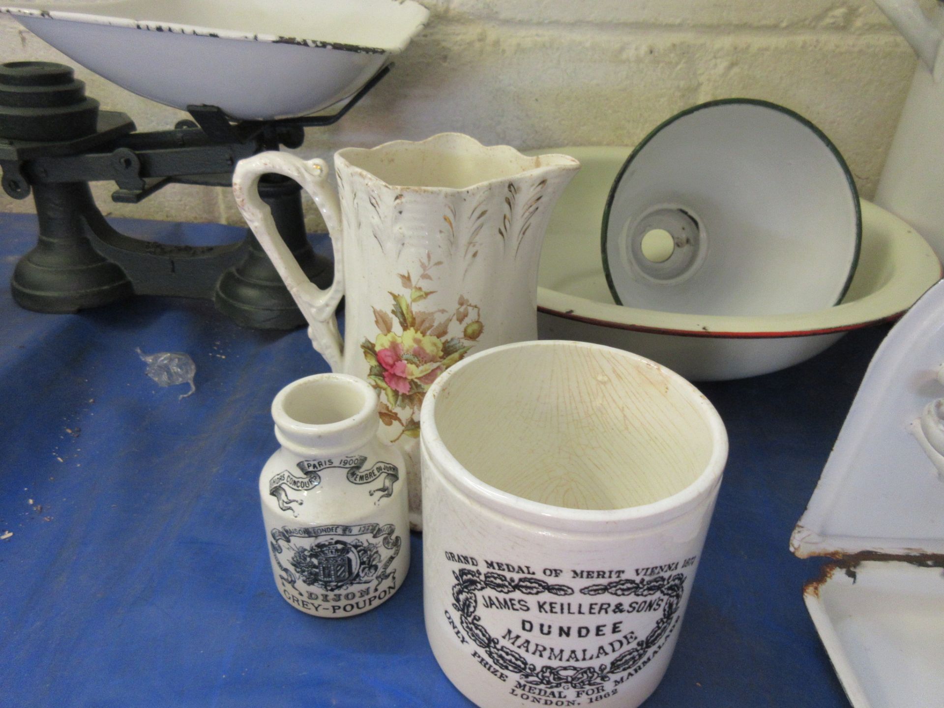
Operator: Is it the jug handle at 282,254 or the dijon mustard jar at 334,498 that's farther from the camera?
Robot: It's the jug handle.
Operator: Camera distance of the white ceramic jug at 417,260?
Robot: I'd say 413mm.
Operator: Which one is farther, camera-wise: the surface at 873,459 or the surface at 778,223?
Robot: The surface at 778,223 is farther.
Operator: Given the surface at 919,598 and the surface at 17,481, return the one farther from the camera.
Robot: the surface at 17,481
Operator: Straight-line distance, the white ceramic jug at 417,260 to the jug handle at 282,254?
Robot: Just about 90mm.
